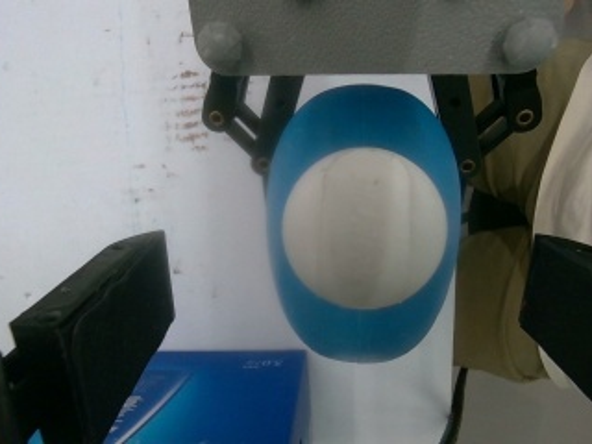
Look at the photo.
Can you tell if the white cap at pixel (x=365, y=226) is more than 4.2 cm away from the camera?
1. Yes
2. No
1
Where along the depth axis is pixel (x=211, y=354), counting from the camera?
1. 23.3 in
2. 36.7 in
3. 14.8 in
3
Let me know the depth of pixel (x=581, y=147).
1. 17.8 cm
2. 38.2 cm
2
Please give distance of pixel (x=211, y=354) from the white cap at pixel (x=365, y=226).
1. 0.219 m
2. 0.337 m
2
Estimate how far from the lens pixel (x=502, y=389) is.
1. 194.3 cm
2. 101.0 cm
2
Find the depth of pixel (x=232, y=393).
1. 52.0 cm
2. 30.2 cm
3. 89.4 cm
2
